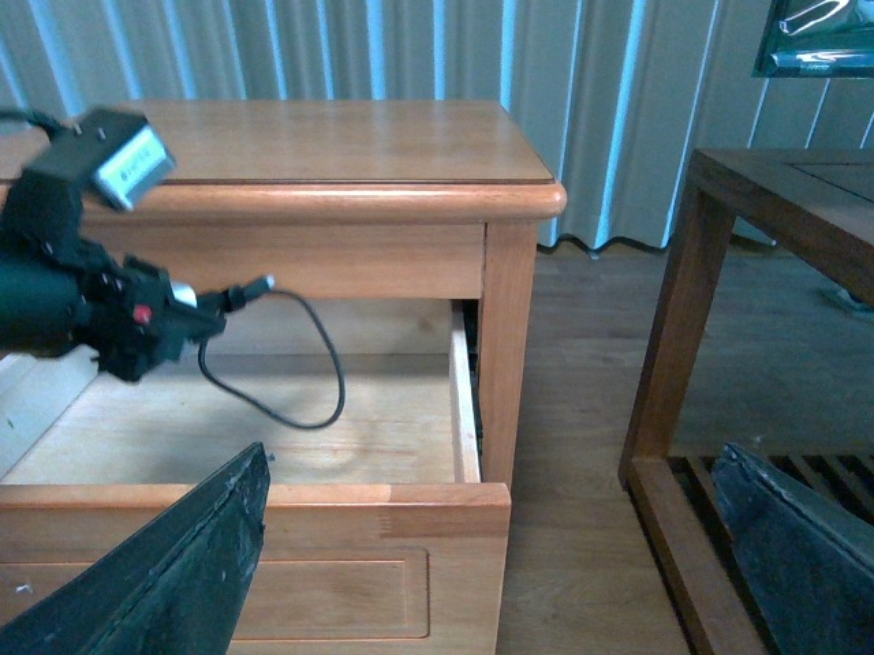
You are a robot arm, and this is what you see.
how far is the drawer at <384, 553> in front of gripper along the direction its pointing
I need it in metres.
0.098 m

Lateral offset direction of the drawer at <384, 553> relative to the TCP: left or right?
left

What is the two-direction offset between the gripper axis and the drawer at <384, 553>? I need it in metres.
0.034 m left / 0.154 m down

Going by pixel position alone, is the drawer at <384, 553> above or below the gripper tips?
below

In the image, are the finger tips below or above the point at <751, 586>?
above

